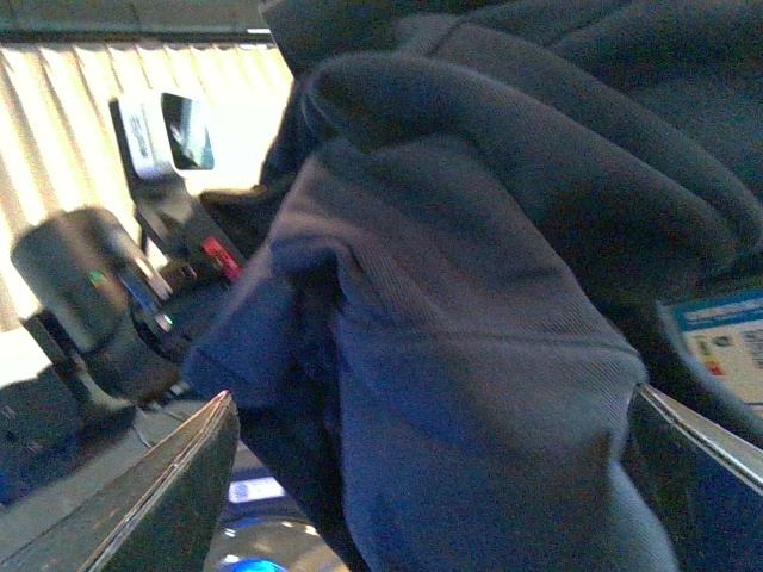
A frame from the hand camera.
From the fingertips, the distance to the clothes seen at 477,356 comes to 15 mm.
